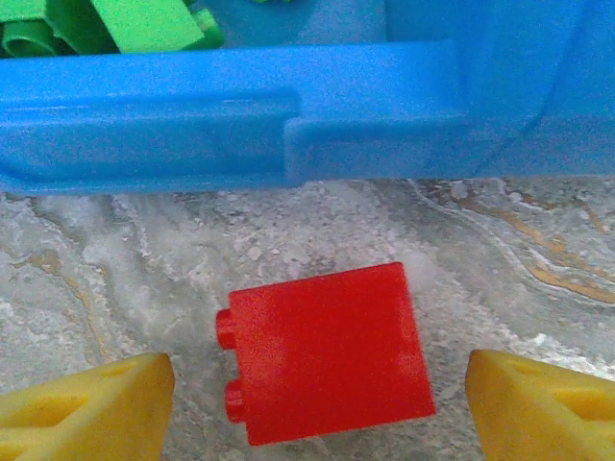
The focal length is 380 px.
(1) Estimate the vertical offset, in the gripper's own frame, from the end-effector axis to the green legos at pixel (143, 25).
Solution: The gripper's vertical error to the green legos at pixel (143, 25), expressed in its own frame, is 78 millimetres up.
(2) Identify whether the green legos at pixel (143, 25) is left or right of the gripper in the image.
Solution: Easy: left.
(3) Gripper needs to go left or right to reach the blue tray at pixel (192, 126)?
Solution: Left, judging by the image.
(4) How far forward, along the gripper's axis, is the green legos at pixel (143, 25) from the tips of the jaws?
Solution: The green legos at pixel (143, 25) is 33 millimetres ahead.
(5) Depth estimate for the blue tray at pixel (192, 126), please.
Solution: 67 millimetres, roughly.
